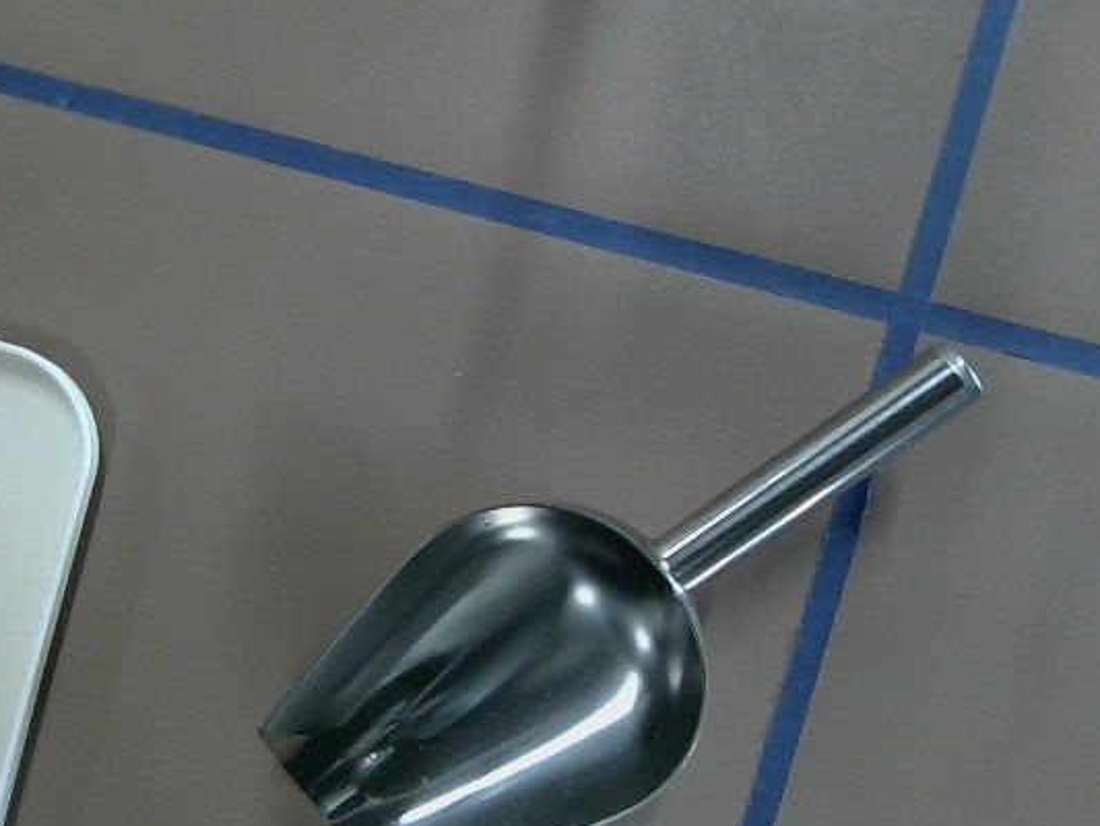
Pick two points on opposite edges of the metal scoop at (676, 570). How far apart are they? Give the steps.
Physical size ≈ 23.0 cm
Opposite edges: (326, 821), (966, 364)
Size in the image = √((966 − 326)² + (821 − 364)²) = 786 px
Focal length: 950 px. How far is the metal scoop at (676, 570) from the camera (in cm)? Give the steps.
Depth = focal length × physical size / size in the image = 950 × 23.0 / 786 = 27.8 cm
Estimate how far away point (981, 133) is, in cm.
29.5
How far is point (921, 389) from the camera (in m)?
0.245
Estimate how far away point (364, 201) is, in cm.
31.2
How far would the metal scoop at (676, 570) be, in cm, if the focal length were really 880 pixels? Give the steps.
Depth = focal length × physical size / size in the image = 880 × 23.0 / 786 = 25.8 cm
